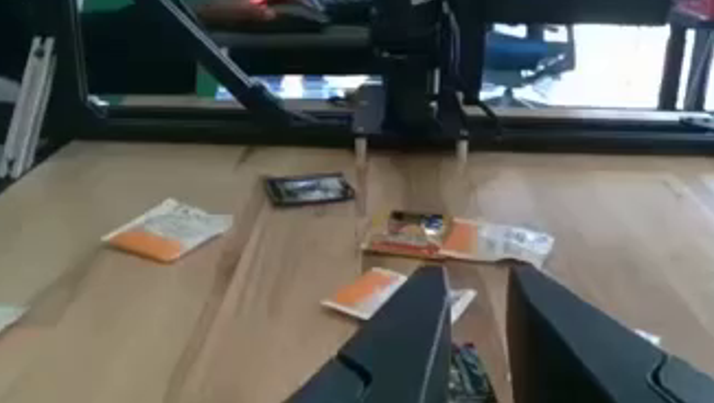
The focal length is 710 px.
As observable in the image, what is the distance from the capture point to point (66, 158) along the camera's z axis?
70.4 cm

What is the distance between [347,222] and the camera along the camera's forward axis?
0.577 meters

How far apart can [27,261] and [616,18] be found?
923mm

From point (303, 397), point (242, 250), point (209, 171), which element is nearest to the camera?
point (303, 397)

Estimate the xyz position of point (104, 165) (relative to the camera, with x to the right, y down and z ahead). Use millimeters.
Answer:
(-238, -35, 693)

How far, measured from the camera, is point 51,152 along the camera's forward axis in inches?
28.57

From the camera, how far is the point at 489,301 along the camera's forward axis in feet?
1.528

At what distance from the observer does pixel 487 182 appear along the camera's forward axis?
0.664m

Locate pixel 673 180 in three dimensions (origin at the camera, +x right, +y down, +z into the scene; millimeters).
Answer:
(317, -21, 678)

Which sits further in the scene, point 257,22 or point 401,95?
point 257,22

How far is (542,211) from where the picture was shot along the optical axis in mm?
600

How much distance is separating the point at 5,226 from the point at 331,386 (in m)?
0.561

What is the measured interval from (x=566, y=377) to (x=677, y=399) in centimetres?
1.4

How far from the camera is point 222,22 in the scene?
3.308 ft

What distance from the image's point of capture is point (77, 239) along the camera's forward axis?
54.4 centimetres

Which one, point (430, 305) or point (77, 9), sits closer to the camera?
point (430, 305)

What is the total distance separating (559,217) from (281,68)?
493mm

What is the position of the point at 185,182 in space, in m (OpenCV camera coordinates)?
(-0.153, -0.017, 0.654)

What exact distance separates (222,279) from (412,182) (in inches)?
9.23

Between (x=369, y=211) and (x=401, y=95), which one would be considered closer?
(x=369, y=211)

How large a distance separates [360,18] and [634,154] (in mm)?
463

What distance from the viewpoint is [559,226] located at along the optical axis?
0.572 m

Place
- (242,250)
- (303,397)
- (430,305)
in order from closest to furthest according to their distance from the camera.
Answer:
(303,397) → (430,305) → (242,250)
